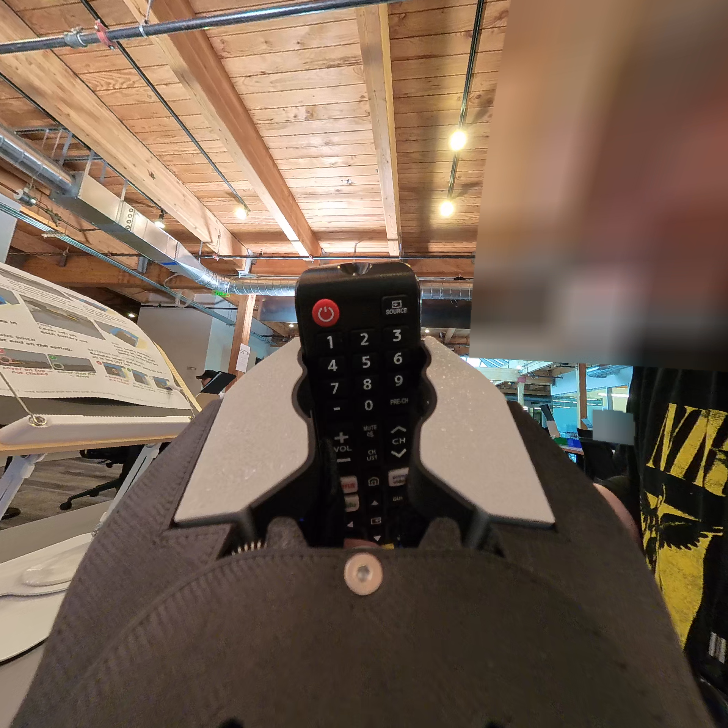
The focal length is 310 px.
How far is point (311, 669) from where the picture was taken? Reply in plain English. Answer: From the viewpoint of this photo, point (311, 669) is 0.040 m away.
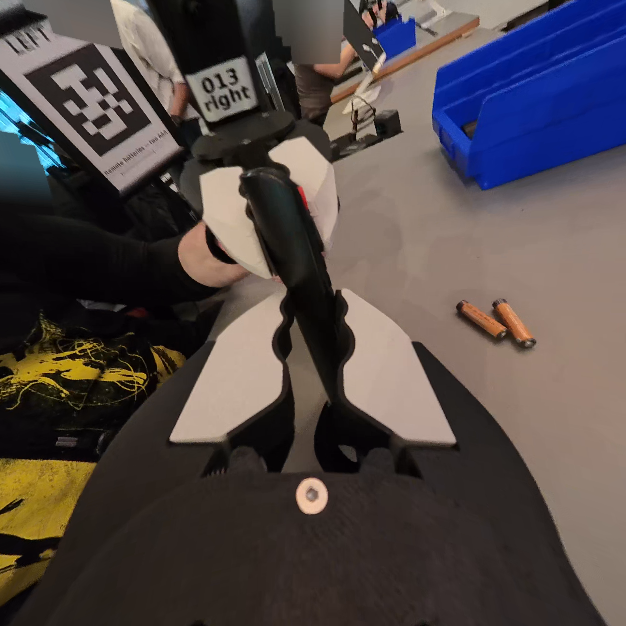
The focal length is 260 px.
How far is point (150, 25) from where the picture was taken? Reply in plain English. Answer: From the viewpoint of this photo, point (150, 25) is 1.471 m away.
